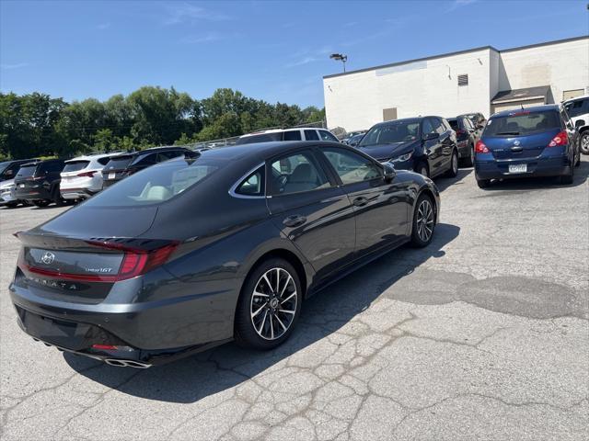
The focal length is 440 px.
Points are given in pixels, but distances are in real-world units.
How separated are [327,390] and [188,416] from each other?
3.03 ft

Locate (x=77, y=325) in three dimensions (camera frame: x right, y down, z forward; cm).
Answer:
(-142, 69, 288)

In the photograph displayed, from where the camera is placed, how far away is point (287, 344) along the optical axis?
3646 mm

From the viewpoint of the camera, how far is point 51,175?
51.8 feet

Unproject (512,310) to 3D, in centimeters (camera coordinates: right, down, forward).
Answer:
(191, 79, 385)

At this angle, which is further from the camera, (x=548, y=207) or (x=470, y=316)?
(x=548, y=207)

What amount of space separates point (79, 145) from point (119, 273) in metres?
71.8

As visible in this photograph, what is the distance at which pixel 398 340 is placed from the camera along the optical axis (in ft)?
11.5

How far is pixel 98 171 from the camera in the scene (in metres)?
14.5

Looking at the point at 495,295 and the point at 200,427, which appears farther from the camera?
the point at 495,295

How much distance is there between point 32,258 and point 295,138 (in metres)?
9.08

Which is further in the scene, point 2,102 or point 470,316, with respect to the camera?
point 2,102

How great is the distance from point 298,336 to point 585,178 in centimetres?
869

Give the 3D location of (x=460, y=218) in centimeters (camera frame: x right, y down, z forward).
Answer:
(279, -4, 736)

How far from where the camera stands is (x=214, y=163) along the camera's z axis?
3842mm

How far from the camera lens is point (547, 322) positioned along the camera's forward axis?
3.58m

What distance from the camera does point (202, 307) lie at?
2.99 metres

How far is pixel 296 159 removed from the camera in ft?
13.8

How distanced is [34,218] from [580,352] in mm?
14182

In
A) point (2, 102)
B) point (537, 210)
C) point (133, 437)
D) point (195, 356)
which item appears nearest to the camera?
point (133, 437)

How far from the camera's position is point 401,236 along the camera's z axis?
5332 millimetres

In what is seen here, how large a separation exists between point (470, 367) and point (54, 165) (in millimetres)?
16894

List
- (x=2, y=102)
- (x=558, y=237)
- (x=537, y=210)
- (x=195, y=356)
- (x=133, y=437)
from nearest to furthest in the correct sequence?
(x=133, y=437), (x=195, y=356), (x=558, y=237), (x=537, y=210), (x=2, y=102)
